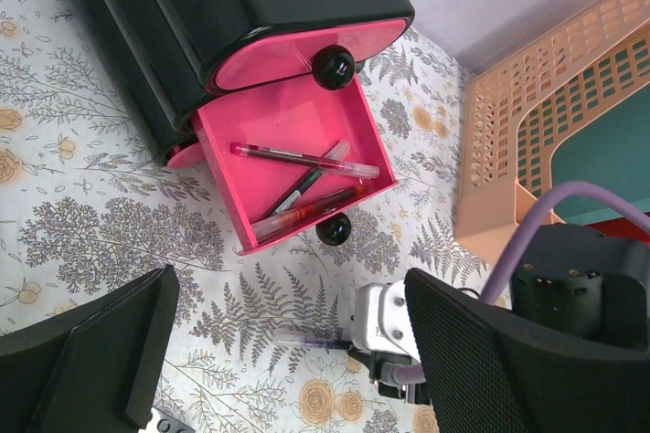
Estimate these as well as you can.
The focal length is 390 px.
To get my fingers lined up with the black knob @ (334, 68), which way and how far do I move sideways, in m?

right 0.029

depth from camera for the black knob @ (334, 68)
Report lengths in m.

0.267

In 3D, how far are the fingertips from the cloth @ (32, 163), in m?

0.254

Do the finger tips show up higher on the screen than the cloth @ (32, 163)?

no

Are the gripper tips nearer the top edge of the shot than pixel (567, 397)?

yes

